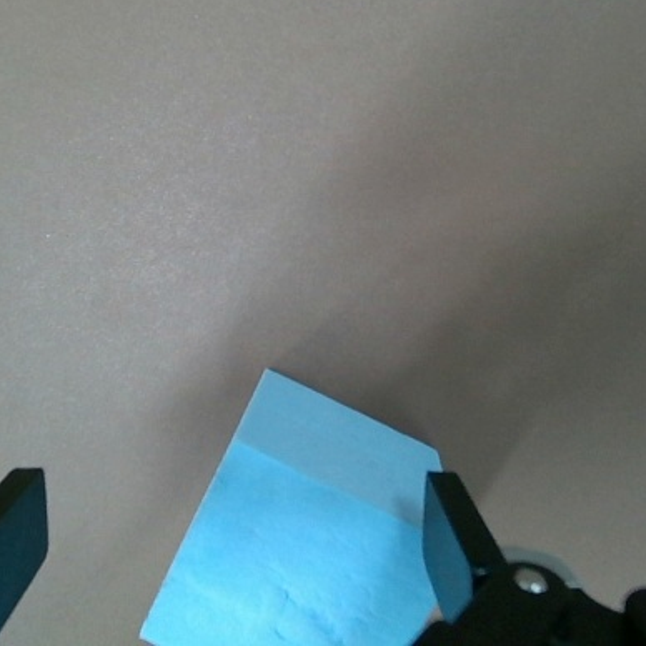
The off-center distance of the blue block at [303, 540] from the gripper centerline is 1.5 cm to the right.
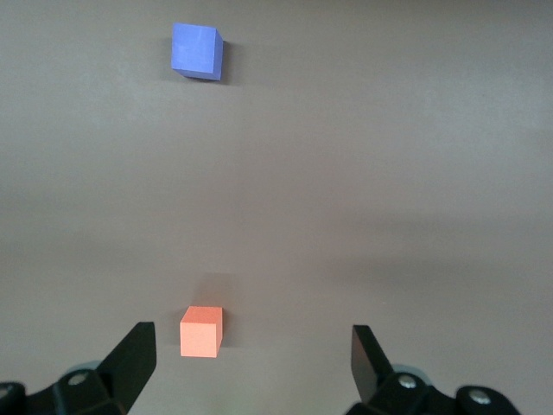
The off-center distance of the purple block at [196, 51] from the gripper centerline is 10.0 cm to the left.
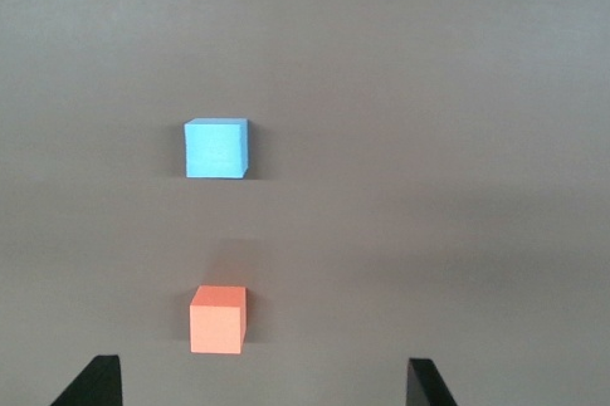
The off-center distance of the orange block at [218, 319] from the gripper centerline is 8.5 cm to the left.
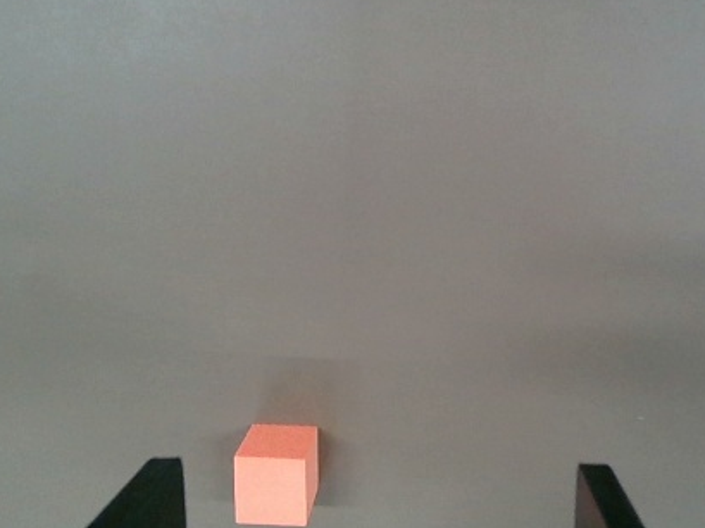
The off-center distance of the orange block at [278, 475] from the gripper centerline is 11.2 cm to the left.
